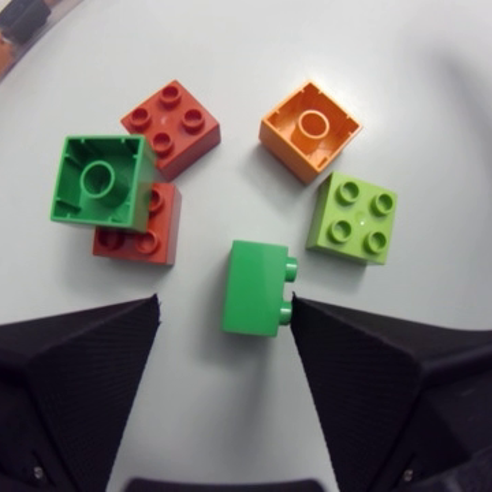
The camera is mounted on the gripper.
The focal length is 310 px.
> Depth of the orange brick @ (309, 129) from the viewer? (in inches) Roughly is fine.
Roughly 5 in.
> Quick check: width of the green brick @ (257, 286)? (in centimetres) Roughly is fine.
I'd put it at 2 cm.
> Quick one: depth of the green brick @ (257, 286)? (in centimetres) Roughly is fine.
Around 10 cm.
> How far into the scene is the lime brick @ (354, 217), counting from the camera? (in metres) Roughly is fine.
Around 0.12 m.
